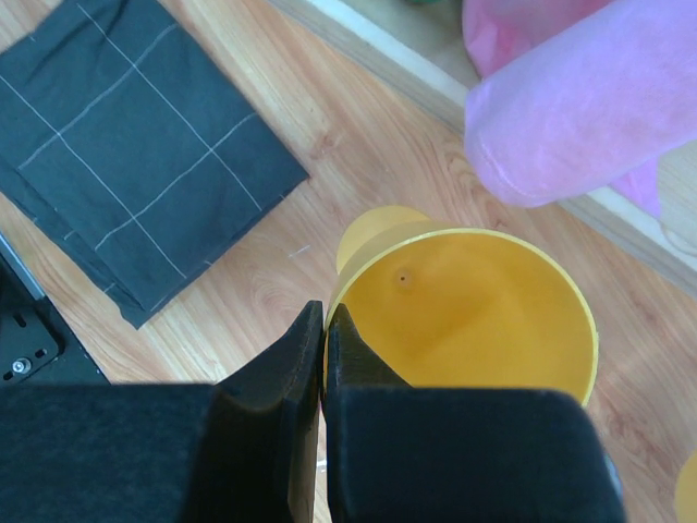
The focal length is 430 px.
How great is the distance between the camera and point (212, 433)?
0.034 metres

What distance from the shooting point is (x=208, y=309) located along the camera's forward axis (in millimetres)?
384

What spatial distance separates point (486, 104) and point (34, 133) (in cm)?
36.0

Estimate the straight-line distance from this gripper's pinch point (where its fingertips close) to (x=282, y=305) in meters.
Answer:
0.242

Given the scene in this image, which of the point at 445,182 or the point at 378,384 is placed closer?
the point at 378,384

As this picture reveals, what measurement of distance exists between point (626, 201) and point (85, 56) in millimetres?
457

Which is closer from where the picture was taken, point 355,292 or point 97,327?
point 355,292

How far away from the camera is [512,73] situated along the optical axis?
209mm

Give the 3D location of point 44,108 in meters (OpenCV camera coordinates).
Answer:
(-0.252, -0.126, 0.350)

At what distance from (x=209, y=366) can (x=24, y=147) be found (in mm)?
244

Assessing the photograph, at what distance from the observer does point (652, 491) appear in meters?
0.395

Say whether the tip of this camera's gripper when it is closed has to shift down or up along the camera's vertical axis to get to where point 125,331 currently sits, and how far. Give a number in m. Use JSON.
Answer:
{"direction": "down", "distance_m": 0.047}

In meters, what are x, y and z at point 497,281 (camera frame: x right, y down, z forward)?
(0.060, 0.009, 0.168)

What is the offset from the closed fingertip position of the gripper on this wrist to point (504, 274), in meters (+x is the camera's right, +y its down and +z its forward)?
(0.067, -0.014, 0.012)

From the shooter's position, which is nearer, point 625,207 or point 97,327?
point 625,207

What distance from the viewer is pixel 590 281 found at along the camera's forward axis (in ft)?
1.271

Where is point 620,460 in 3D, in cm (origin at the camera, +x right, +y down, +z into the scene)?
(25.8, 18.9, 39.4)

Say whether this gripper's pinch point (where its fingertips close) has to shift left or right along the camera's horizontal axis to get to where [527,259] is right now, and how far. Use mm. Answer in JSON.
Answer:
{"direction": "right", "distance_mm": 64}

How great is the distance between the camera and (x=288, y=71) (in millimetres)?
376

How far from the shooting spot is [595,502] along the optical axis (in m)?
0.028

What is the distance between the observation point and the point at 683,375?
1.284 ft

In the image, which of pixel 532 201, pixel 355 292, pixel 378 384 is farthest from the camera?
pixel 532 201

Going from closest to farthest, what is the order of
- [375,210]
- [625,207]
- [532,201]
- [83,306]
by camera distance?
[532,201] → [375,210] → [625,207] → [83,306]

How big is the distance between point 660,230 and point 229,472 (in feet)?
1.301

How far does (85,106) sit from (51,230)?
0.110 metres

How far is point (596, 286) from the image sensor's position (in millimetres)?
388
